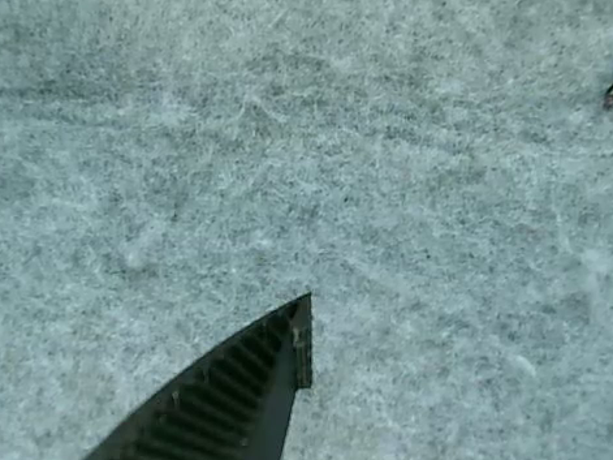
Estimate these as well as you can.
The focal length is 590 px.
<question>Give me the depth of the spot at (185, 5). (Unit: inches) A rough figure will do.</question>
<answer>6 inches.</answer>
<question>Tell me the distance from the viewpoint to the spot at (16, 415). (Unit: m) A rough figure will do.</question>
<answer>0.16 metres.</answer>
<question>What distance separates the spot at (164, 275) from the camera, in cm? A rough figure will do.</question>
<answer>16 centimetres.</answer>
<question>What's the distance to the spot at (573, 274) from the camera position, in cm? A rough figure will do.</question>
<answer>14 centimetres.</answer>
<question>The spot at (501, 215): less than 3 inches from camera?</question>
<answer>Nope.</answer>
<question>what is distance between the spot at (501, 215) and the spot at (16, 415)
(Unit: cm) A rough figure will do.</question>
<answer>14 centimetres.</answer>
